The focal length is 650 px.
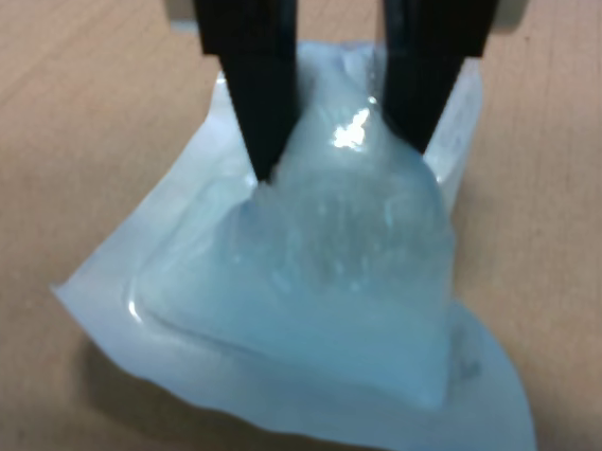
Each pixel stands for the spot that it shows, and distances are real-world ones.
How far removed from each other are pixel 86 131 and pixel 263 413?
0.08 m

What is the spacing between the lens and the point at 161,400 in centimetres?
9.7

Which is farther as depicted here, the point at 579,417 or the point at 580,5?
the point at 580,5

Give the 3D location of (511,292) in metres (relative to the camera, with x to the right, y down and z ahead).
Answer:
(0.038, 0.012, 0.119)

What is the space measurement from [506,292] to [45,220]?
0.09m

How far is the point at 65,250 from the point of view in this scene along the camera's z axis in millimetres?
119

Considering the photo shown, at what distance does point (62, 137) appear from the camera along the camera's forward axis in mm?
141

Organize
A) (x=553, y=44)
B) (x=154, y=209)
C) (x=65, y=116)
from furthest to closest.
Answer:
(x=553, y=44) > (x=65, y=116) > (x=154, y=209)

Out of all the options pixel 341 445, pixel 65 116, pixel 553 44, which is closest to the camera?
pixel 341 445

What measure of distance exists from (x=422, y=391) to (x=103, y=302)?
4.9 cm

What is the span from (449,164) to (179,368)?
6.4 cm

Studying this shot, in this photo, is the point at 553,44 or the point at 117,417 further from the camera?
the point at 553,44

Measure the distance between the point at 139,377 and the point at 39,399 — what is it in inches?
0.59

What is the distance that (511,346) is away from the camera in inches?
4.36

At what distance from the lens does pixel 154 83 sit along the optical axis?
0.16m

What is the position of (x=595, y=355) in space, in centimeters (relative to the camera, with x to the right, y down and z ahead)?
(5.0, 2.2, 11.1)

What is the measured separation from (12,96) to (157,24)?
0.04m

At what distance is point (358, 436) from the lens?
9.0 centimetres

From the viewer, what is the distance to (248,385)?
3.60 inches

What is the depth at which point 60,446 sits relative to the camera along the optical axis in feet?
0.31

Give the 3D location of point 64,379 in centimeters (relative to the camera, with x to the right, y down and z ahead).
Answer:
(-3.6, 2.4, 10.1)

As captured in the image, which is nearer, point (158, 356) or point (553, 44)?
point (158, 356)

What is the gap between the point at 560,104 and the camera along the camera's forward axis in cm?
16.3
